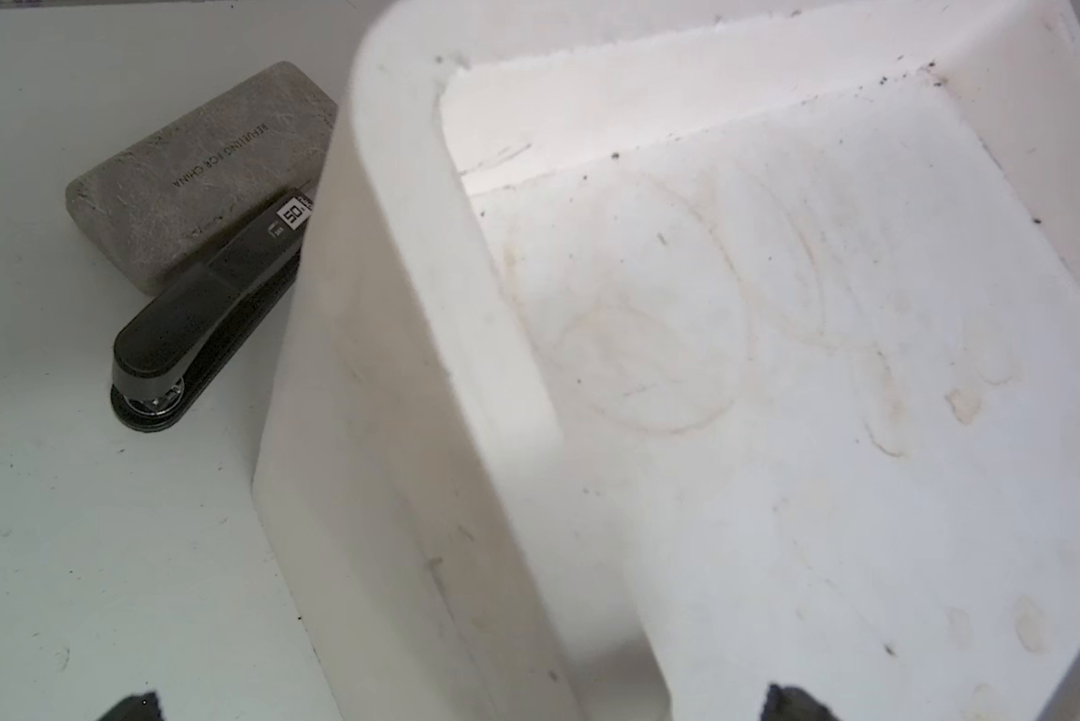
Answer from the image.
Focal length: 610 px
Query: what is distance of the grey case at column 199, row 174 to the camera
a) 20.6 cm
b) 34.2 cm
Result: b
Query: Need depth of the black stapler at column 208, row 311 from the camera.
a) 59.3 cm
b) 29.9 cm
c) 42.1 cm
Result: b
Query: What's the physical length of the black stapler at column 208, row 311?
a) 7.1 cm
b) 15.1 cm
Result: b
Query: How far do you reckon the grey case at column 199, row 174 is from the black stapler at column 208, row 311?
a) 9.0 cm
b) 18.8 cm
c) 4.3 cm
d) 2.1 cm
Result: a
